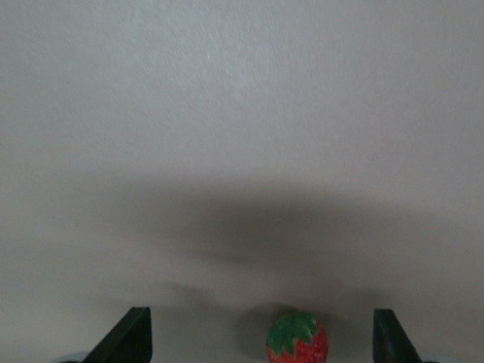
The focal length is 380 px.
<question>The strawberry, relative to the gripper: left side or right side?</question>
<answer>right</answer>
